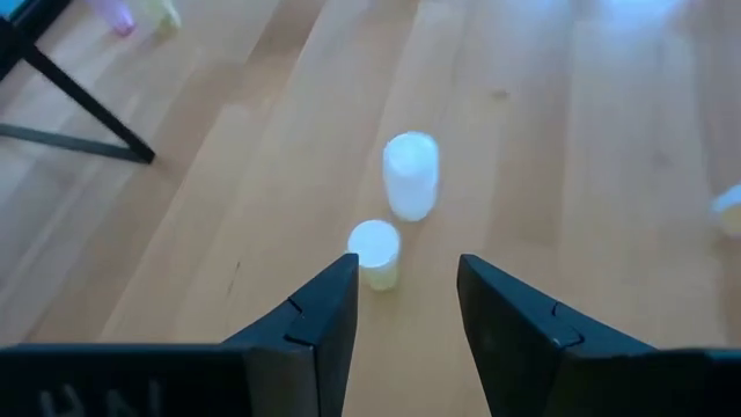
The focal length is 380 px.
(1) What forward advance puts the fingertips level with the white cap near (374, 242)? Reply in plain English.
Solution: In the pointing direction, the distance still to close between the jaws and the white cap near (374, 242) is 8.1 centimeters.
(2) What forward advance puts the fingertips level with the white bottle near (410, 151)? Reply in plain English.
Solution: In the pointing direction, the distance still to close between the jaws and the white bottle near (410, 151) is 11.8 centimeters.
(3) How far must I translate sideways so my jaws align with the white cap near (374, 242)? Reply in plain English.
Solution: The off-center distance of the white cap near (374, 242) from the gripper centerline is 1.0 centimeters left.
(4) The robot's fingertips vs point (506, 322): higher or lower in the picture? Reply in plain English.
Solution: The robot's fingertips are higher in the picture.
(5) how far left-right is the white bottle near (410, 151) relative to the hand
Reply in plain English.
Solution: The horizontal offset in the image from the tool tip to the white bottle near (410, 151) is 1.0 centimeters right.
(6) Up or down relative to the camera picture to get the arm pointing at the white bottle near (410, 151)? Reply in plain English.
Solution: Pointing the TCP at the white bottle near (410, 151) means moving it in the image up.
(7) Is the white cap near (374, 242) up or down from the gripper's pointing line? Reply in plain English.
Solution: In the end effector's frame, pointing straight at the white cap near (374, 242) requires the gripper to move down.
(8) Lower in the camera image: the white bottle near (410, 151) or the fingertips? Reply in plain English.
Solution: In the camera image, the fingertips appear lower than the white bottle near (410, 151).
